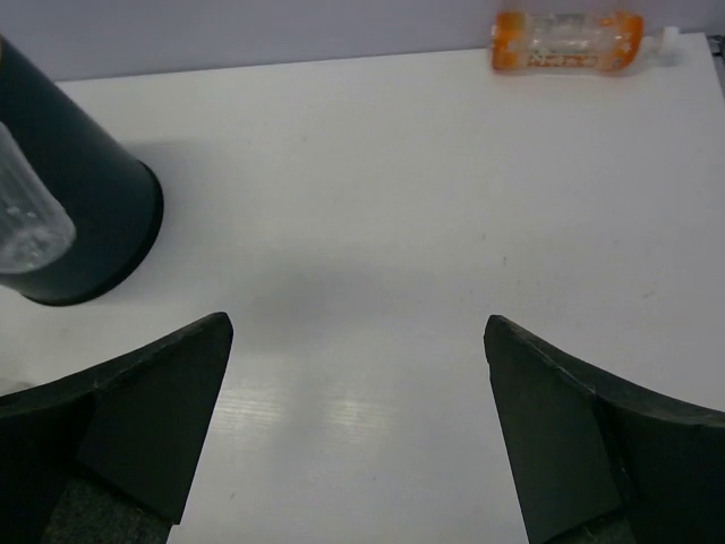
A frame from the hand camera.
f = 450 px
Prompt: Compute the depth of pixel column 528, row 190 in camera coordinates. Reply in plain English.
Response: Seen from the camera, pixel column 528, row 190 lies at a depth of 51.7 cm.

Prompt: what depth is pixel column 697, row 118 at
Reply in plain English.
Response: Pixel column 697, row 118 sits 52.1 cm from the camera.

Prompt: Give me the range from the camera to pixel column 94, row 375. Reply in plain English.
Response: The estimated depth of pixel column 94, row 375 from the camera is 9.3 cm.

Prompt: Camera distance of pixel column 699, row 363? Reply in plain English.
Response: The camera sees pixel column 699, row 363 at a depth of 42.1 cm.

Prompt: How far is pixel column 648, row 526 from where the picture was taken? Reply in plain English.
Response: The camera is separated from pixel column 648, row 526 by 6.4 cm.

